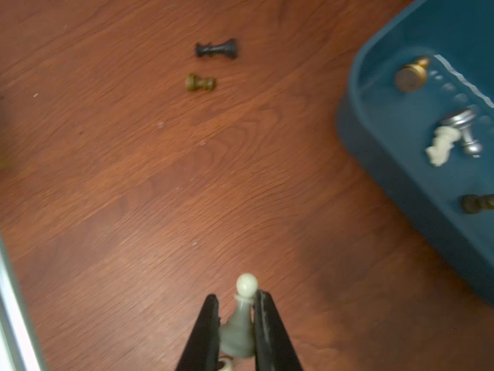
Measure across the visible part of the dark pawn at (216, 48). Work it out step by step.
Physical size ≈ 4.4 cm
Endpoints: (195, 48), (237, 48)
Size in the image = 237 − 195 = 42 px
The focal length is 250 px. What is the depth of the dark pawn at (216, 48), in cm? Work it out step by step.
Distance from the camera = focal length × physical size / size in the image = 250 × 4.4 / 42 = 26.2 cm
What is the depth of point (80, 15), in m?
0.28
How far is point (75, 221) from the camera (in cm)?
22.7
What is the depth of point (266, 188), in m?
0.23
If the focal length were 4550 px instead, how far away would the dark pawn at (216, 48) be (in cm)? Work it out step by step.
Distance from the camera = focal length × physical size / size in the image = 4550 × 4.4 / 42 = 476.7 cm
